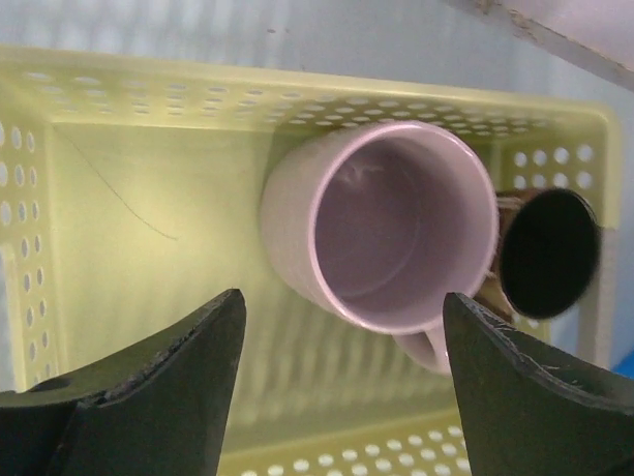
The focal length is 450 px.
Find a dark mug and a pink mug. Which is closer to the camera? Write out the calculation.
Dark mug: at (549, 254), depth ~ 23.7 cm
Pink mug: at (392, 222), depth ~ 27.4 cm
Depths: 23.7 < 27.4
Closer to the camera: dark mug
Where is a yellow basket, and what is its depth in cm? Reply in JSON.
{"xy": [154, 207], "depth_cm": 23.1}
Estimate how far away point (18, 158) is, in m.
0.18
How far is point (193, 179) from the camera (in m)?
0.24
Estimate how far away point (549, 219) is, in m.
0.23
